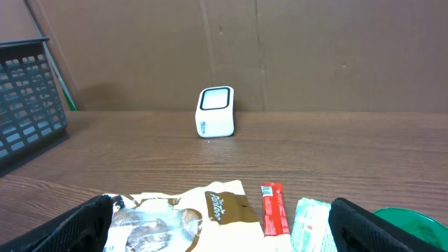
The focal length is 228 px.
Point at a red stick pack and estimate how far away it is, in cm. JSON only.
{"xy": [274, 209], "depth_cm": 29.6}
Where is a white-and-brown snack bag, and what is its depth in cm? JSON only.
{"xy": [210, 213], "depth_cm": 29.5}
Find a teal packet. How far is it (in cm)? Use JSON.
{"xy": [311, 224], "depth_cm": 26.0}
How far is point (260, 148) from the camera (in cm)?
47.0
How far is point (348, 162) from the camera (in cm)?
38.7
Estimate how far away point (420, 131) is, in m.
0.44
